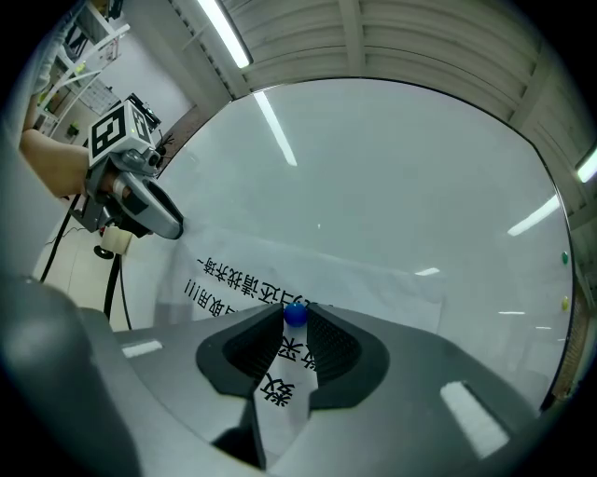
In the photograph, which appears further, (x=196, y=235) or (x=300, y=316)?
(x=196, y=235)

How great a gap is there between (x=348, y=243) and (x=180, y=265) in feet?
0.669

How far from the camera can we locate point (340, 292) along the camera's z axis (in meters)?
0.115

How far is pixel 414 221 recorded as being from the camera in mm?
106

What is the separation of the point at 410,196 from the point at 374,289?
9.9cm

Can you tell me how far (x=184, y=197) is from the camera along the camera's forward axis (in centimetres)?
22.5

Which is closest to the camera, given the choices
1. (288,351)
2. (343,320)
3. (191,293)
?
(343,320)

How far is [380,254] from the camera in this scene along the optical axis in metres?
0.104

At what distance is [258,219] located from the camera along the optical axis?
0.147 metres

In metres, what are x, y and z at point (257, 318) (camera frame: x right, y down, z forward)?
(-0.026, 0.052, 0.081)

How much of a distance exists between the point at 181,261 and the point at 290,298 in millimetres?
155

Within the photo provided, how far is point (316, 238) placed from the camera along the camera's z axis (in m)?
0.123

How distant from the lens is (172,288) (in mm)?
146

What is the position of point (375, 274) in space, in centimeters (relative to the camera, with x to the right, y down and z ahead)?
(6.0, 2.9, 10.0)

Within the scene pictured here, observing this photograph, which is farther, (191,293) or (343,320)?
(191,293)

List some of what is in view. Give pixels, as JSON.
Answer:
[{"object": "pale ribbed ceiling", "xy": [421, 36]}]

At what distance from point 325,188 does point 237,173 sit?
13.9cm

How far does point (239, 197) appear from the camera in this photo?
170 mm
